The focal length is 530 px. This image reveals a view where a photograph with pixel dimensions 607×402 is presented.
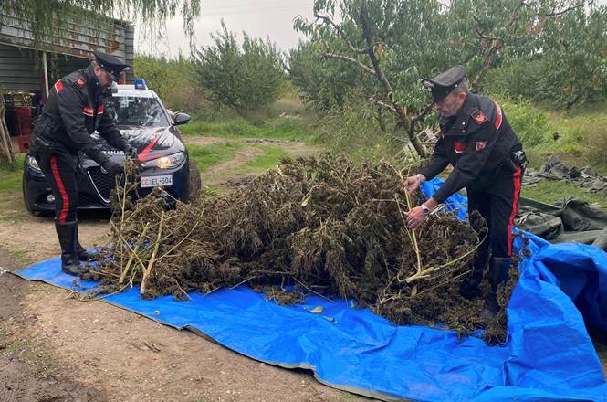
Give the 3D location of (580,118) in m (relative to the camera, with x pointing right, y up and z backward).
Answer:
(9.22, 2.76, -17.81)

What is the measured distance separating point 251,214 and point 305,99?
87.3ft

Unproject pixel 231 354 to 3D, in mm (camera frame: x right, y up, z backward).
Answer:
(-489, -1036, -3619)

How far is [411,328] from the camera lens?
12.8 ft

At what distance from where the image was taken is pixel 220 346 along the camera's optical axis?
3.71m

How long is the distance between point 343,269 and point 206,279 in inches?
49.6

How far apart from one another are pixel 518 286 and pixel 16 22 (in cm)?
1350

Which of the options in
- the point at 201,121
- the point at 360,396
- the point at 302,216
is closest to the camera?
the point at 360,396

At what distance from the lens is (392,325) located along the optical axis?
3.98 meters

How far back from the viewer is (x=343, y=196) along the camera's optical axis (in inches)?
178

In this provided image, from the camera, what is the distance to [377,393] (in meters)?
3.11

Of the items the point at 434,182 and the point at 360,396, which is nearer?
the point at 360,396

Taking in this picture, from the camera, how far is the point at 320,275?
15.3 feet

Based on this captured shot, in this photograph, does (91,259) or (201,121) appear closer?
(91,259)

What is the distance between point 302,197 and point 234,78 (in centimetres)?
2603

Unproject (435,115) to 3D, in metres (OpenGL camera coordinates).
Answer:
(1.99, 1.28, -8.02)

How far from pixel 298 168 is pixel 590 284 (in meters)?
2.60

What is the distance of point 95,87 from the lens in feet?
16.3

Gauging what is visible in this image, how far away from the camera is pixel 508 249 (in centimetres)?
404

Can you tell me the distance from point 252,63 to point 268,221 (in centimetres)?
2676

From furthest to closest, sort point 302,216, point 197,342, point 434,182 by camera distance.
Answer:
point 434,182
point 302,216
point 197,342

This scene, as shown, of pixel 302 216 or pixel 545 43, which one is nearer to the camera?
pixel 302 216

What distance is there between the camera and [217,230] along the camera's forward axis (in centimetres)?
498
